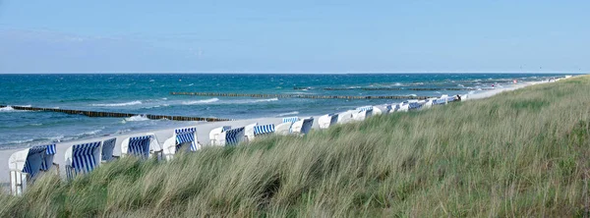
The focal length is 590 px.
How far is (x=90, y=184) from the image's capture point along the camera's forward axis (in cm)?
652

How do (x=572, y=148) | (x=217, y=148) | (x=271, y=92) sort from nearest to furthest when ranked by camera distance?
(x=572, y=148) → (x=217, y=148) → (x=271, y=92)

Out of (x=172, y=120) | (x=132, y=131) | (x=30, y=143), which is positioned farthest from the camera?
(x=172, y=120)

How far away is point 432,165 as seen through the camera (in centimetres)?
656

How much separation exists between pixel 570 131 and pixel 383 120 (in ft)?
20.3

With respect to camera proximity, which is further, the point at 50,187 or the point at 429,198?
the point at 50,187

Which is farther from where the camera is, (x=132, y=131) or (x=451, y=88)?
(x=451, y=88)

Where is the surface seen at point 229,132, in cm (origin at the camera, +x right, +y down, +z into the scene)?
(-127, 45, 1149)

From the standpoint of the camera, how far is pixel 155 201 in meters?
5.25

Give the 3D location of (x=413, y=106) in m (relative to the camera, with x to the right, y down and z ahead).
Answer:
(4.66, -0.10, 23.27)

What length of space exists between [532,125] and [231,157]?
15.5 feet

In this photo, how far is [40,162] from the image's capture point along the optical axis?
27.4 feet

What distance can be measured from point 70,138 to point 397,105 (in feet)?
41.5

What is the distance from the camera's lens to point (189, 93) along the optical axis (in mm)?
67562

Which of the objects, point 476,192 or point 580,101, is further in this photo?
point 580,101

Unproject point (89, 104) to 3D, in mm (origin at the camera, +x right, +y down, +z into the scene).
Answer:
(-16452, -355, 47438)

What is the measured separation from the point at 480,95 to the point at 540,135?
3656 cm

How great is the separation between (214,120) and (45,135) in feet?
25.6

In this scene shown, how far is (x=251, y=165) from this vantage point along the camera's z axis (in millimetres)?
6020

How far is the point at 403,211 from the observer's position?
4.59 meters

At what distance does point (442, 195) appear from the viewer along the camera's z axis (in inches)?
193

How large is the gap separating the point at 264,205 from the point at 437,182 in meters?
1.64

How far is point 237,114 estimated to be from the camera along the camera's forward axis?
36.1 metres
